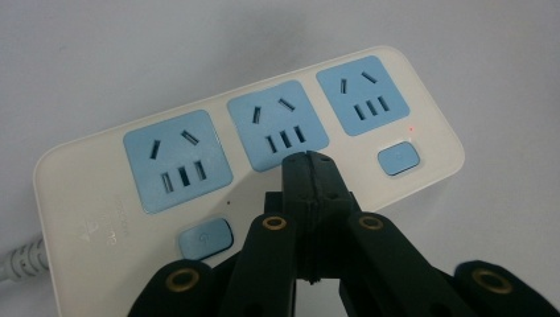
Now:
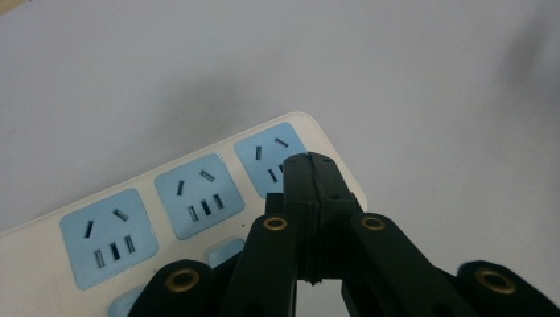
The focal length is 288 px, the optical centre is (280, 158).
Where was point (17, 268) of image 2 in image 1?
[80, 183]
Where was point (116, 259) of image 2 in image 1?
[186, 185]
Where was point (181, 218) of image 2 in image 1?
[258, 148]
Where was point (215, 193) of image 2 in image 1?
[296, 124]
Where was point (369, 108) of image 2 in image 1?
[451, 59]
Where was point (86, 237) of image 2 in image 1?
[152, 157]
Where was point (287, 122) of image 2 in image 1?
[374, 55]
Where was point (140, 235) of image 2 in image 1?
[212, 162]
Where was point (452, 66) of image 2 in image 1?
[549, 20]
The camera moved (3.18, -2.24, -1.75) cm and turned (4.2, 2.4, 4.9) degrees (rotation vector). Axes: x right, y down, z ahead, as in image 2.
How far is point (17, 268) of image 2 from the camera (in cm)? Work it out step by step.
In image 1: (80, 183)
Lens distortion: small
Corrected for the turn = (80, 183) rotated by (-4.2, -2.4, -4.9) degrees = (63, 224)
Parallax in x = 63 - 17 = 46 px
Pixels from centre = 63 - 280 = -217 px
Depth = (focal length · move right - pixels from centre · move ahead) / parallax = (288 · 3.18 - (-217) · (-1.75)) / 46 = (915.84 - 379.75) / 46 = 536.09 / 46 = 11.7 cm
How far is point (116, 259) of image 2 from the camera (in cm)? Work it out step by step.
In image 1: (186, 185)
Lens distortion: small
Corrected for the turn = (186, 185) rotated by (-4.2, -2.4, -4.9) degrees = (175, 216)
Parallax in x = 175 - 116 = 59 px
Pixels from centre = 175 - 280 = -105 px
Depth = (focal length · move right - pixels from centre · move ahead) / parallax = (288 · 3.18 - (-105) · (-1.75)) / 59 = (915.84 - 183.75) / 59 = 732.09 / 59 = 12.4 cm
